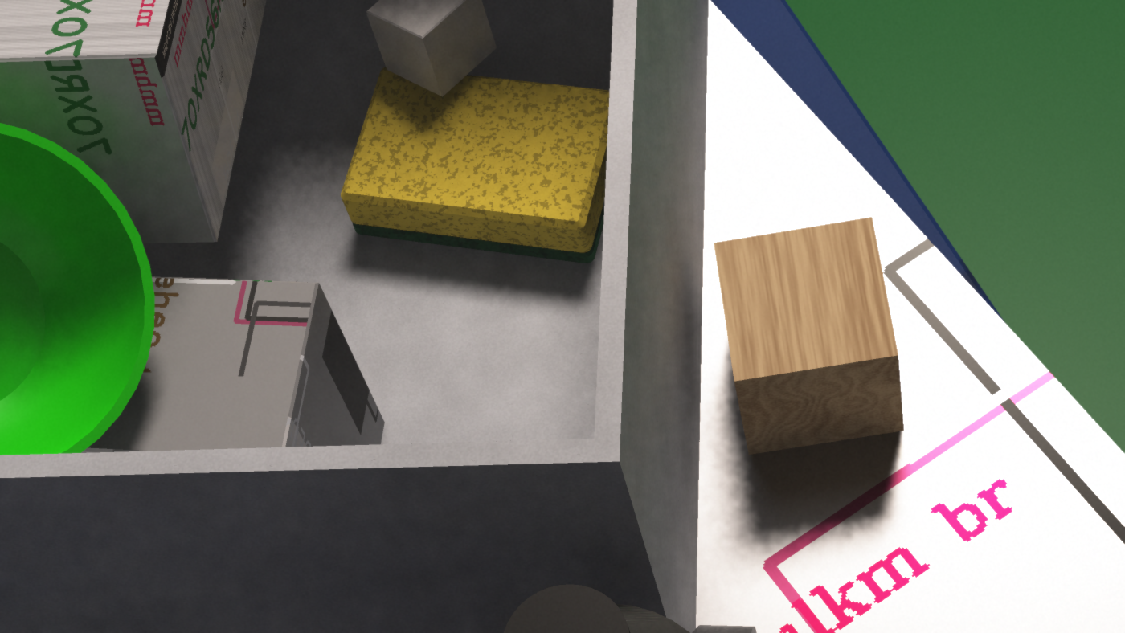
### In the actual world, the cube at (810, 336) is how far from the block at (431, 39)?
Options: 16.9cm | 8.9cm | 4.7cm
16.9cm

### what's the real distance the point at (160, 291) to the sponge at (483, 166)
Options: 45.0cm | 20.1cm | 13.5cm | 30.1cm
13.5cm

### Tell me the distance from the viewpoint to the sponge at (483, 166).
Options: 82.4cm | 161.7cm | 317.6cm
82.4cm

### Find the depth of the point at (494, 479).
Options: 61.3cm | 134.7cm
61.3cm

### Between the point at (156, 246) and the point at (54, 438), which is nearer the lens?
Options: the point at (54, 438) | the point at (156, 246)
the point at (54, 438)

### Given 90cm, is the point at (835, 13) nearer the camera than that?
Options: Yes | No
No

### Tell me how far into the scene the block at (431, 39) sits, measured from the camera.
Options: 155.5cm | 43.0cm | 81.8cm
81.8cm

